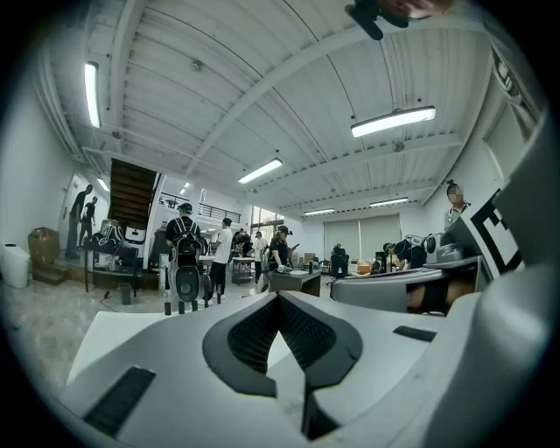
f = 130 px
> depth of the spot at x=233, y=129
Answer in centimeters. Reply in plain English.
From the viewpoint of this photo, the spot at x=233, y=129 is 174.6 cm away.
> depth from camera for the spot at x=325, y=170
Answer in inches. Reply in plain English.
The range from the camera to the spot at x=325, y=170 is 96.4 in.
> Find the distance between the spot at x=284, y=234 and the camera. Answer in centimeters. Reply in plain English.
Seen from the camera, the spot at x=284, y=234 lies at a depth of 218.9 cm.
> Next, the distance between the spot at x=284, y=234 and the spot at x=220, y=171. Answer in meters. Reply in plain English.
The actual distance between the spot at x=284, y=234 and the spot at x=220, y=171 is close to 2.248 m.
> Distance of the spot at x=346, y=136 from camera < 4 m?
yes
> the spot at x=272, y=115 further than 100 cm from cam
yes
